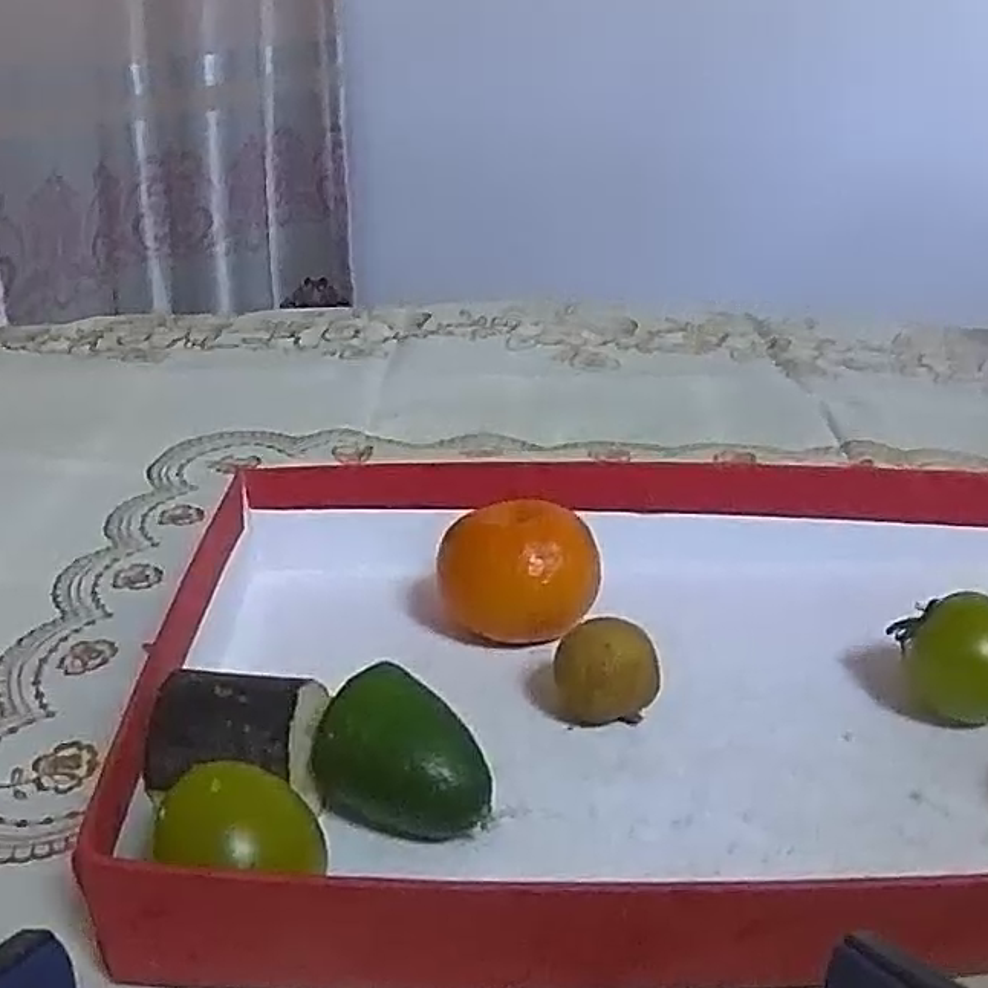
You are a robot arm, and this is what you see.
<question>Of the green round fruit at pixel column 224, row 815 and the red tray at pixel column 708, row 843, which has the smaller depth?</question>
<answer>The green round fruit</answer>
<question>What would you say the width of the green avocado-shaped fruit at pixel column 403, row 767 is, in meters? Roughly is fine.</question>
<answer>0.04 meters</answer>
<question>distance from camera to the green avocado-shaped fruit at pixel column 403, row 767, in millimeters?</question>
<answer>243 millimeters</answer>
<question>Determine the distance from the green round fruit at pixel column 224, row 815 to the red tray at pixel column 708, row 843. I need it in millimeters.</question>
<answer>110 millimeters</answer>
